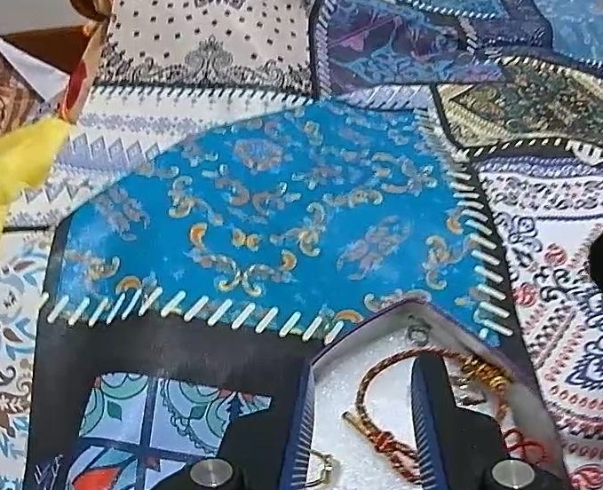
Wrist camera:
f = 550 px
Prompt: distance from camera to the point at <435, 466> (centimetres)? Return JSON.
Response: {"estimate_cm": 8.4}

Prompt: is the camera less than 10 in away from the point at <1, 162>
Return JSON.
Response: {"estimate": false}

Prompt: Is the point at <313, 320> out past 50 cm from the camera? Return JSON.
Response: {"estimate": false}

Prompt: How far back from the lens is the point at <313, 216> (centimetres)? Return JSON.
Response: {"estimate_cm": 28.9}

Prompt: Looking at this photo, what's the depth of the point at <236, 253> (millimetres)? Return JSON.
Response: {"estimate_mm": 254}

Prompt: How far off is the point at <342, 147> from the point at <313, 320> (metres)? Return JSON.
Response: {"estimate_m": 0.164}

